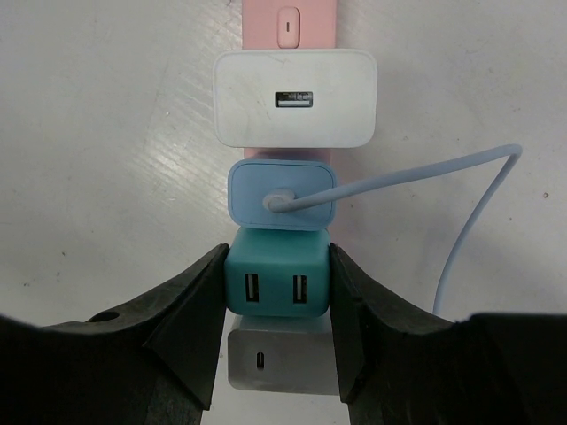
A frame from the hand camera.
**Question:** Trimming the image from the top edge downward, which of the pink socket strip or the plug stays visible longer?
a. the pink socket strip
b. the plug
**Answer:** b

**Question:** With y measured upward from the image's bottom edge, which of the pink socket strip or the teal two-port charger located at (277, 270) comes first when sorting by y ascending?
a. the teal two-port charger
b. the pink socket strip
**Answer:** a

**Question:** Treating the image as a 2D array with row 0 at the bottom, is the white charger located at (297, 97) in a higher-numbered row than the plug?
a. yes
b. no
**Answer:** a

